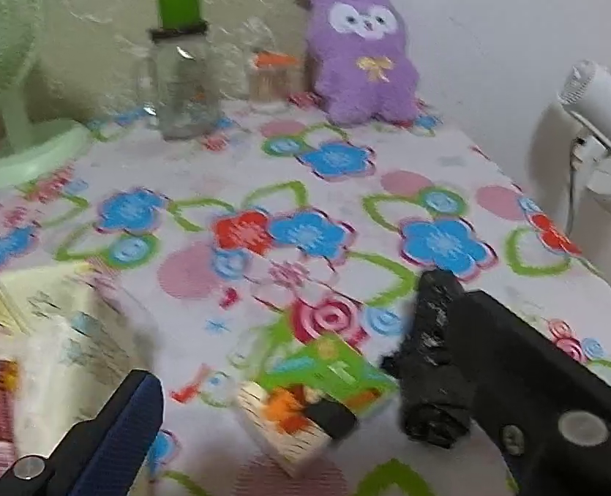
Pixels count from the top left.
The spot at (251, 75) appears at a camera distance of 568 millimetres.
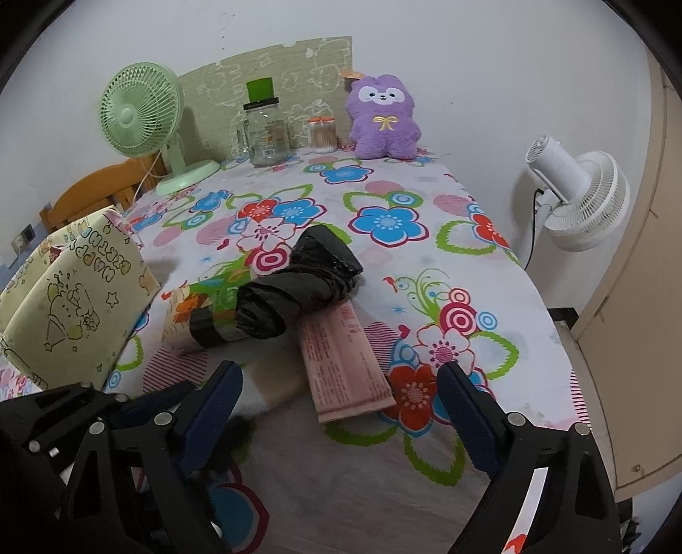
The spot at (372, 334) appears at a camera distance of 163 millimetres.
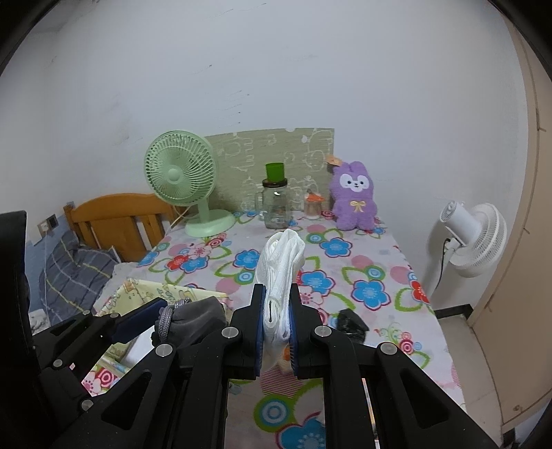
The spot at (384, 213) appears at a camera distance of 705 millimetres.
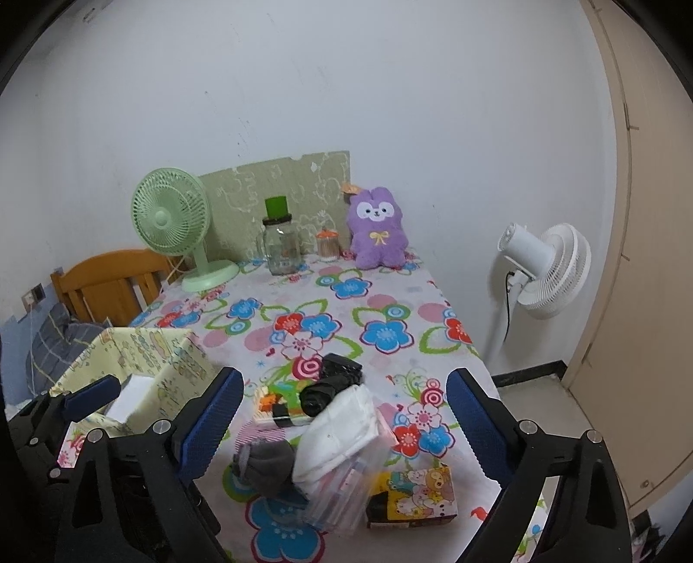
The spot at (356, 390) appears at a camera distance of 225 millimetres.
